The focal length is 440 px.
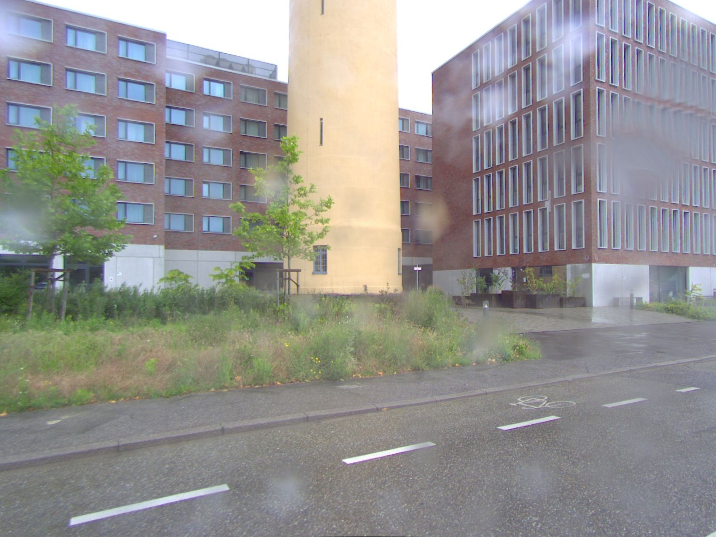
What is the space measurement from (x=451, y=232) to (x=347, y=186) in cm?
1290

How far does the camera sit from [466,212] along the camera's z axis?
1459 inches

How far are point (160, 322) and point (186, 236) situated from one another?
29039 millimetres

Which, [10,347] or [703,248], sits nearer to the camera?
[10,347]

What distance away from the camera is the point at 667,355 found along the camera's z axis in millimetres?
10133

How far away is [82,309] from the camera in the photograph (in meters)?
12.7

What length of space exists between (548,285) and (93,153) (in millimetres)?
32809

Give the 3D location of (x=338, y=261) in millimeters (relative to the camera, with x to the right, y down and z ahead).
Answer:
(-1281, -451, 29693)

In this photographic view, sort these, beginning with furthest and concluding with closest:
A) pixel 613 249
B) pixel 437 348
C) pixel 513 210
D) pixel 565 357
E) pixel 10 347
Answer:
pixel 513 210
pixel 613 249
pixel 565 357
pixel 437 348
pixel 10 347

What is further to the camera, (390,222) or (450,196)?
(450,196)

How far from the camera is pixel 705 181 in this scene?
1304 inches

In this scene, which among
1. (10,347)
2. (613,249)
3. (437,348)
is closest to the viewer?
(10,347)

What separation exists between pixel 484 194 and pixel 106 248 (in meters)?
29.2

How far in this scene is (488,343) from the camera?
9.54 m

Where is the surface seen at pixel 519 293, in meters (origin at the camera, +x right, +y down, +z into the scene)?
(9.59, 1.41, 25.87)

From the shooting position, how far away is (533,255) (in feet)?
101

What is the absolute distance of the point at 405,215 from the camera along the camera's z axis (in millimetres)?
49479

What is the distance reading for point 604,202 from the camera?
27589 millimetres

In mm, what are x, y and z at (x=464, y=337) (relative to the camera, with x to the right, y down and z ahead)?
(2376, 1473, 9693)

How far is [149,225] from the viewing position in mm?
34397

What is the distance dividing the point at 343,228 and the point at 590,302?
1627 centimetres

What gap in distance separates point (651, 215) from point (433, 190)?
1780cm

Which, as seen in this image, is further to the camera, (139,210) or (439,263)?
(439,263)
